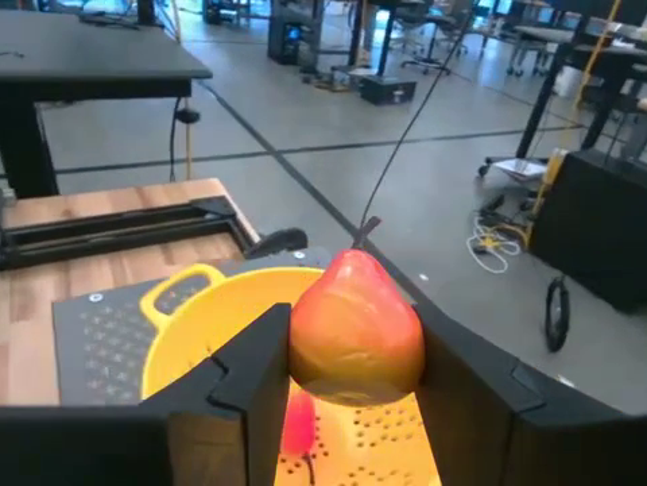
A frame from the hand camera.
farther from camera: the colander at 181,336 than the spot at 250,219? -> Nope
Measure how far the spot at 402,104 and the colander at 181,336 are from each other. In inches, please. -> 180.4 inches or so.
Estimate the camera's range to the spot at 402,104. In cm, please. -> Its depth is about 448.1 centimeters.
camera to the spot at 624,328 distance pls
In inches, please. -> Roughly 77.7 inches from the viewpoint.
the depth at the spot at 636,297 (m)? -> 1.979 meters.
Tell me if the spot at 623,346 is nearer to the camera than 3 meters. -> Yep
